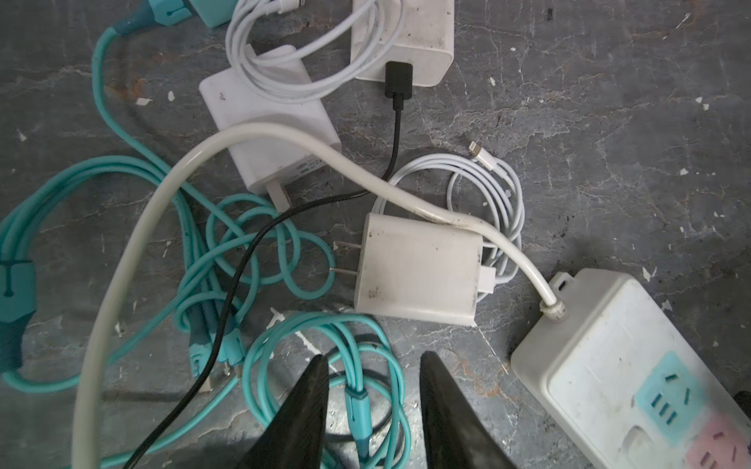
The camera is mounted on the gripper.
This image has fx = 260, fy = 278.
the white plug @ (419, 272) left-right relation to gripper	right
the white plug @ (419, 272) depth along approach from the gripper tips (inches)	1.6
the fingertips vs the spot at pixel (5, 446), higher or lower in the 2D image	higher
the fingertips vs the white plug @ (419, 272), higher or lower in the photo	lower
